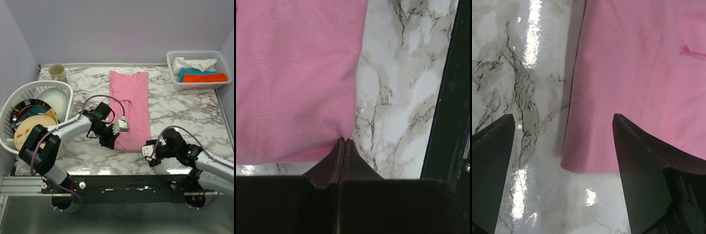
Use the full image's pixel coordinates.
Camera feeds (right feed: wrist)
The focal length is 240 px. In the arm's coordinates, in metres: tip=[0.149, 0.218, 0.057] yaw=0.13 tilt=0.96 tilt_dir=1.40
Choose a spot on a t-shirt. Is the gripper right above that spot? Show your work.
T-shirt: pixel (668, 32)
Spot straight below the gripper: (543, 115)
Error right in the image ≈ 0.110 m
Error up in the image ≈ 0.070 m
Image right, in the arm's axes = (cos(yaw), sin(yaw)) = (cos(0.13), sin(0.13)) = (0.992, 0.130)
Image up, in the arm's axes = (-sin(yaw), cos(yaw)) = (-0.130, 0.992)
Move = error right × image right + error up × image up = 0.110 × (0.992, 0.130) + 0.070 × (-0.130, 0.992) = (0.100, 0.084) m
Goal = tip + move = (0.149, 0.218) + (0.100, 0.084) = (0.249, 0.302) m
Length of the move = √(0.100² + 0.084²) = 0.131 m
Lined up (within 0.02 m)? 0.131 ≥ 0.02, so no
